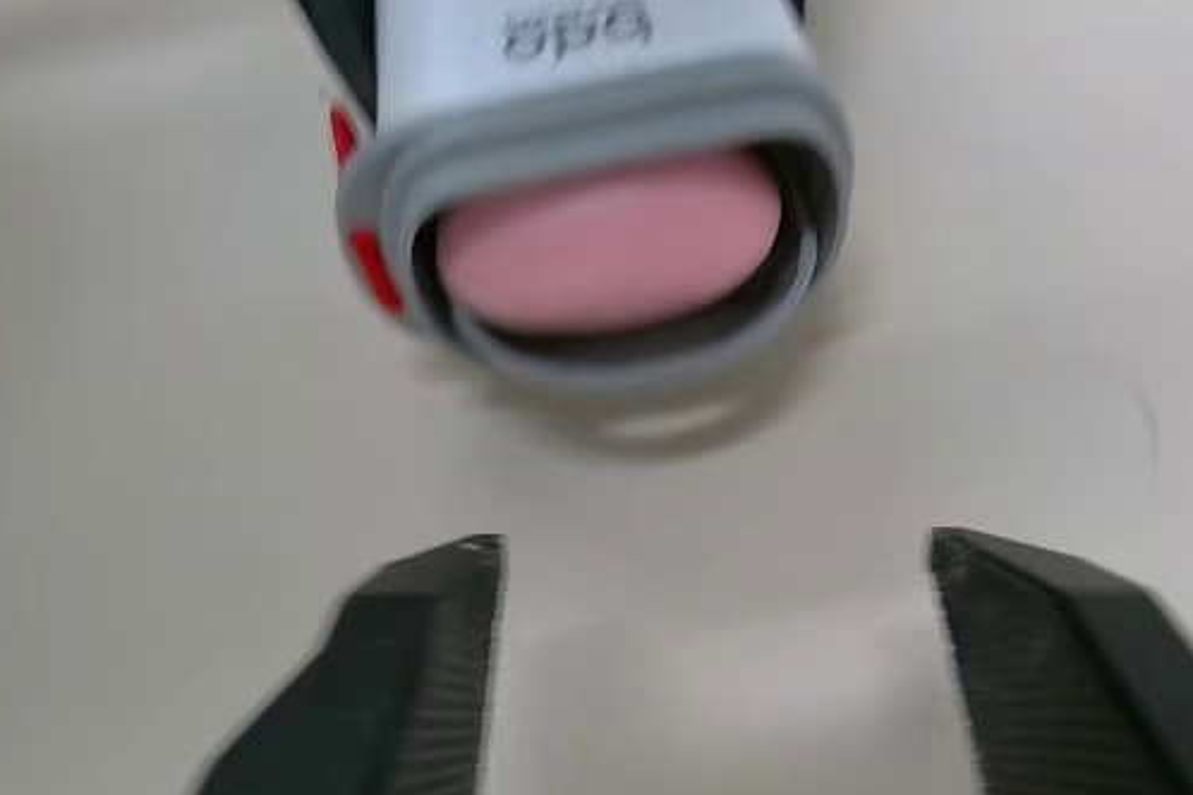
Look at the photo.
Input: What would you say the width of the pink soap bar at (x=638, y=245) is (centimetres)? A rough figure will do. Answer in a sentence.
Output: To fit around the pink soap bar at (x=638, y=245), the fingers should spread 2 cm.
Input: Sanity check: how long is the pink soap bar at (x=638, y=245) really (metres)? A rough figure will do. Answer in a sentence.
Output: The longest measurement of the pink soap bar at (x=638, y=245) is around 0.05 m.
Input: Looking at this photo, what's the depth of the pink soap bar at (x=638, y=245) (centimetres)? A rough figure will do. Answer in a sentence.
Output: The pink soap bar at (x=638, y=245) sits 12 cm from the camera.
